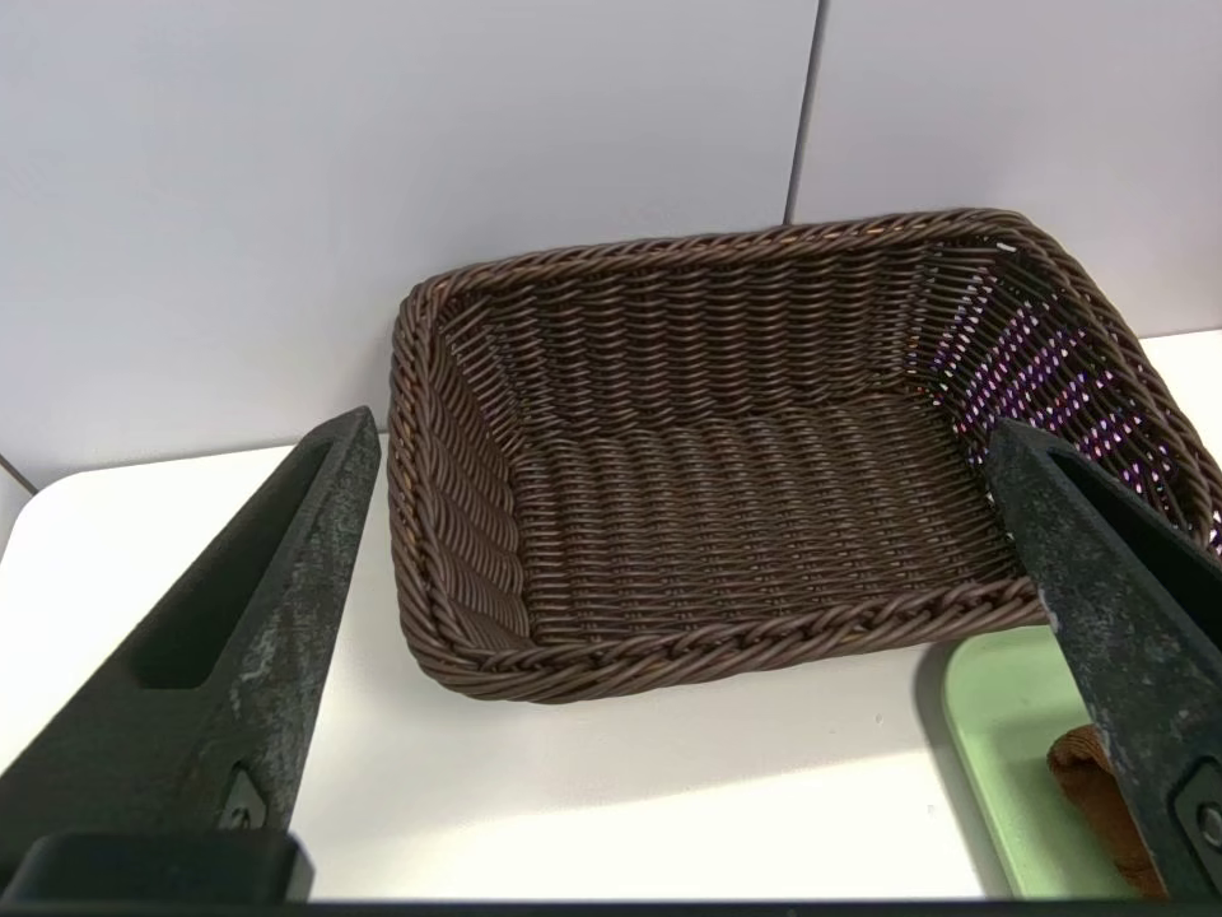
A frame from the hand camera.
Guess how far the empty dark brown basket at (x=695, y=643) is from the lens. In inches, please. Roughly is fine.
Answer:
10 inches
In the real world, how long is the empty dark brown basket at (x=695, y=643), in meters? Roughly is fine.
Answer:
0.30 meters
